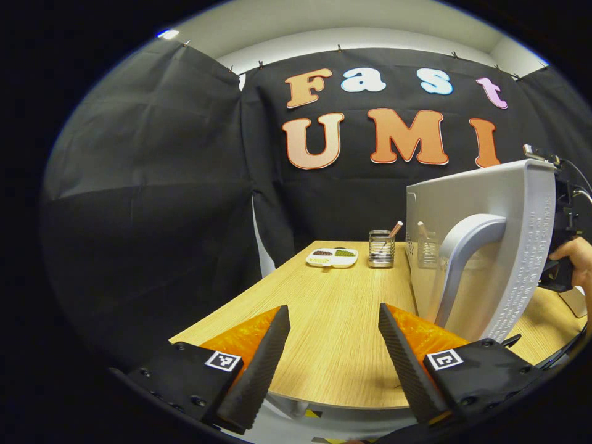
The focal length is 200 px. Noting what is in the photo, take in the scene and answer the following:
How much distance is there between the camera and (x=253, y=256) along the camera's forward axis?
104.9 cm

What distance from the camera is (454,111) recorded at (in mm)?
563

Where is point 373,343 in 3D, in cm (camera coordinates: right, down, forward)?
(10.1, 19.8, 21.4)

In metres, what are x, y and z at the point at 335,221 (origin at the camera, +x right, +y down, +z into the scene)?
(0.188, -0.002, 0.937)

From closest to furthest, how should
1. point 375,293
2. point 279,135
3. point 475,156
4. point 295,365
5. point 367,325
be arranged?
point 295,365, point 367,325, point 375,293, point 475,156, point 279,135

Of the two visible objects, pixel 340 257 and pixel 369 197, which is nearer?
pixel 340 257

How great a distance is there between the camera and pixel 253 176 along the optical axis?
3.342ft

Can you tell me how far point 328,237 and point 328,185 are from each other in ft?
0.971

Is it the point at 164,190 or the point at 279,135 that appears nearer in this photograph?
the point at 164,190

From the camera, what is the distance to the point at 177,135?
0.624 meters

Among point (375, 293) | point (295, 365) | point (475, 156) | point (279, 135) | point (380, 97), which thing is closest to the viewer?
point (295, 365)

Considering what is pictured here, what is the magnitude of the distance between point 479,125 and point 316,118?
82.5 cm

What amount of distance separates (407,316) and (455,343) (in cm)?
4.6

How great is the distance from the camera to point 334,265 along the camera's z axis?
556 mm

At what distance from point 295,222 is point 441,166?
2.622ft

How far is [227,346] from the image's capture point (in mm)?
83

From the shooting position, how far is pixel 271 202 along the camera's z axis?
1.067m

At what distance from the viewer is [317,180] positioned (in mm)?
918

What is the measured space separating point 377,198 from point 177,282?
0.926m

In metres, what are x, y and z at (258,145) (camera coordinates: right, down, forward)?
(-0.220, -0.469, 0.991)

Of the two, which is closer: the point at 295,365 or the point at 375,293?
the point at 295,365

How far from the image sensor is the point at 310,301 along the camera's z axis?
14.54 inches

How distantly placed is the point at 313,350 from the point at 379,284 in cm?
26.6
